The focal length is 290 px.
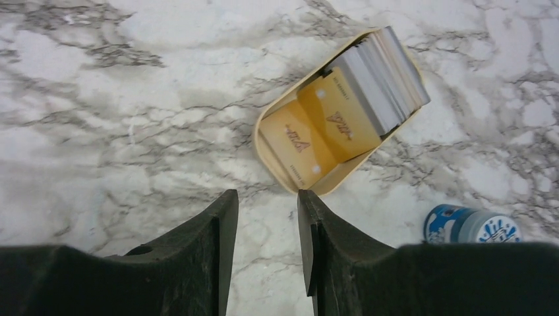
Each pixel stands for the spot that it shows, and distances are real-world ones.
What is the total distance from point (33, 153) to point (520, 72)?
1.887ft

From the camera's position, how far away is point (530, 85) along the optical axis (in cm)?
38.9

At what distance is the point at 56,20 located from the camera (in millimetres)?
259

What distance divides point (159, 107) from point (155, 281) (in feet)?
0.855

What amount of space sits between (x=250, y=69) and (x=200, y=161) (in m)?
0.109

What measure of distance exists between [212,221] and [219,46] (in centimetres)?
24.2

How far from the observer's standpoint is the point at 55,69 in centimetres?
25.9

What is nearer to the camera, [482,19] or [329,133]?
[329,133]

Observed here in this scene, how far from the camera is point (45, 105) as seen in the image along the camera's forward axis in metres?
0.257

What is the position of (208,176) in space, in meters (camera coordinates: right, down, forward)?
(-0.074, 0.017, 0.289)

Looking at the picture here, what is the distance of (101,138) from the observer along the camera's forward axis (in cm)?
26.7

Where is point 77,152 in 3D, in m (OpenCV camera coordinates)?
(-0.189, -0.007, 0.262)

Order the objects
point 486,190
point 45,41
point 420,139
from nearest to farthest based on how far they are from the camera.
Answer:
point 45,41 → point 420,139 → point 486,190

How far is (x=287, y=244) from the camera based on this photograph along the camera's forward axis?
0.307 m

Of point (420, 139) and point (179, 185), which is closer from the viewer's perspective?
point (179, 185)

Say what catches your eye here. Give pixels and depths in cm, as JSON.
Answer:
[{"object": "small blue-and-white jar", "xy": [471, 227], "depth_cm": 29.0}, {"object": "cream-gold oval tin", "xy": [276, 165], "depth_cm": 30.0}]

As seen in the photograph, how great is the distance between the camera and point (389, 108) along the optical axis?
0.271m

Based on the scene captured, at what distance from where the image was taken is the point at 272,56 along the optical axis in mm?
305
